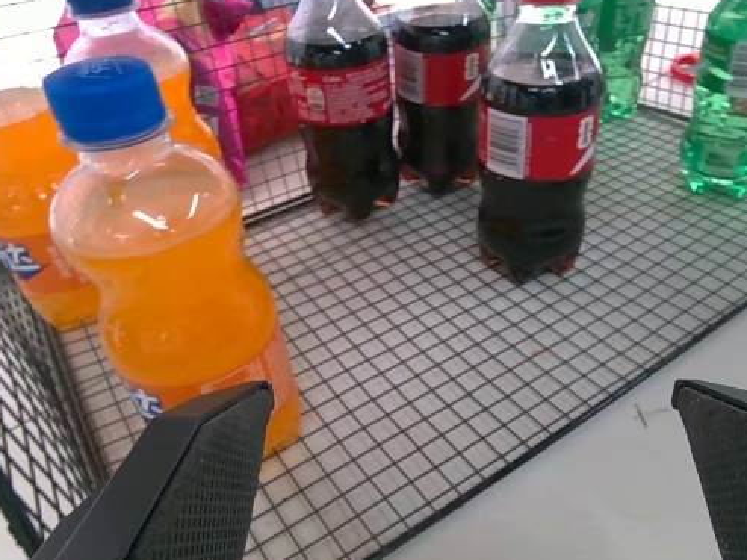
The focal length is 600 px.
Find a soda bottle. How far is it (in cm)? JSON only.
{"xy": [545, 82], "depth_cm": 27.0}
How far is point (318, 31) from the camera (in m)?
0.317
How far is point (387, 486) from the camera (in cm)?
24.6
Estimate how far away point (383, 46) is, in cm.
33.1
